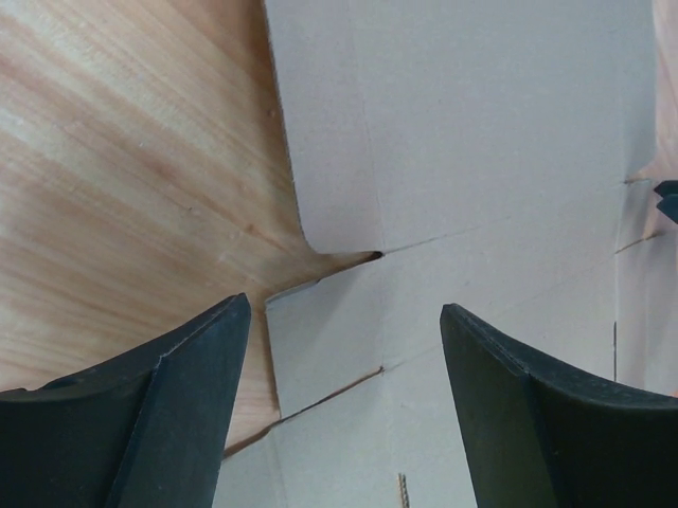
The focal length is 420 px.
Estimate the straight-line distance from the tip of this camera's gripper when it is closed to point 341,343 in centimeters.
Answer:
4.3

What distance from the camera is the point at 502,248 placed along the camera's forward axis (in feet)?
0.828

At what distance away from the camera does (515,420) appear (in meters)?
0.084

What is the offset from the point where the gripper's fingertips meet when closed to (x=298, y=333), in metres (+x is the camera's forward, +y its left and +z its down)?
(0.024, 0.019, 0.013)

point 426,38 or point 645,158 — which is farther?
point 645,158

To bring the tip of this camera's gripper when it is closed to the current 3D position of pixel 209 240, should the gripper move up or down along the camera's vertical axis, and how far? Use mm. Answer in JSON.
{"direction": "up", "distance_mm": 25}

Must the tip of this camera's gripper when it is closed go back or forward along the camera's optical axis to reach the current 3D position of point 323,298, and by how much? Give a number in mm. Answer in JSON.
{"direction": "forward", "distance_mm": 30}

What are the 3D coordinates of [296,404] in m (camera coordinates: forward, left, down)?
(0.176, 0.021, 0.063)

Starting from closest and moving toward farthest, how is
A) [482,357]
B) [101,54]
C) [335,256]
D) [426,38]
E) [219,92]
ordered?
[482,357], [101,54], [219,92], [335,256], [426,38]

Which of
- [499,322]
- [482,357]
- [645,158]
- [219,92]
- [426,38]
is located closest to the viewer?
[482,357]

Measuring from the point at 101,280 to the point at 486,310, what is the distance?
0.664ft

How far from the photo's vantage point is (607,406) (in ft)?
0.188

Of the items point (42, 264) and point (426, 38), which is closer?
point (42, 264)

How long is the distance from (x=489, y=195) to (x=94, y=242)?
0.200m

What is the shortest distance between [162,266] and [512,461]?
0.389 feet

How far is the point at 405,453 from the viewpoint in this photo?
8.57 inches

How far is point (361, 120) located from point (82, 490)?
0.532ft

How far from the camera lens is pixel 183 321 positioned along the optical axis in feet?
0.479

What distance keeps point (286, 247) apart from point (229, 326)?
0.049 m

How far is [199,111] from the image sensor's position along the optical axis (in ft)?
0.470

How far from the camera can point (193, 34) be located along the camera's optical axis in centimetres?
14.0

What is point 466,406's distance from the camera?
0.118m

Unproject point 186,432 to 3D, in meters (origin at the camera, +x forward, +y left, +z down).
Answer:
(0.095, 0.037, 0.041)

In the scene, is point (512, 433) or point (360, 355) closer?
point (512, 433)

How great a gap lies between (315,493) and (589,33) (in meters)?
0.344

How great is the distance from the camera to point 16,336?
119 millimetres

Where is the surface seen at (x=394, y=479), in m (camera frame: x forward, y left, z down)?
(0.214, -0.026, 0.116)
